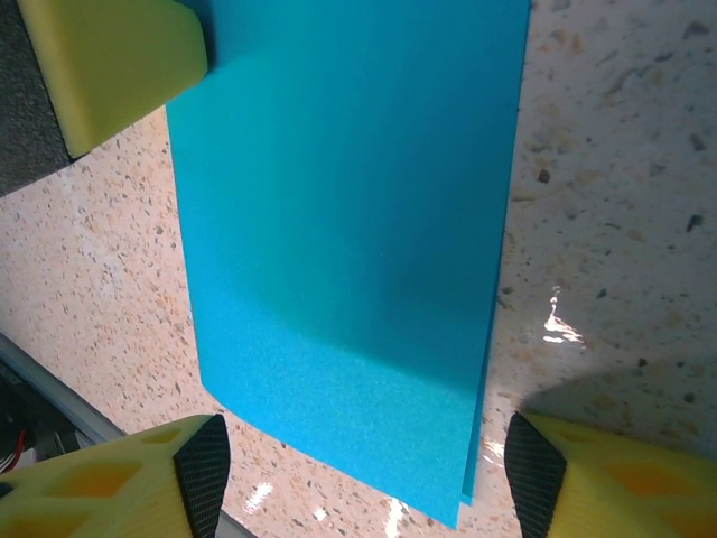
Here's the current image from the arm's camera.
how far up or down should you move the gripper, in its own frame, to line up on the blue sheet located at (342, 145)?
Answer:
up 5.5 cm
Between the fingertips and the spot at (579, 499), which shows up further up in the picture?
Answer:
the fingertips
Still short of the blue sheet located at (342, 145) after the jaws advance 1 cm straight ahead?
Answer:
yes
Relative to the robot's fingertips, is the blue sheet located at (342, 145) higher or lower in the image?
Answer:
higher
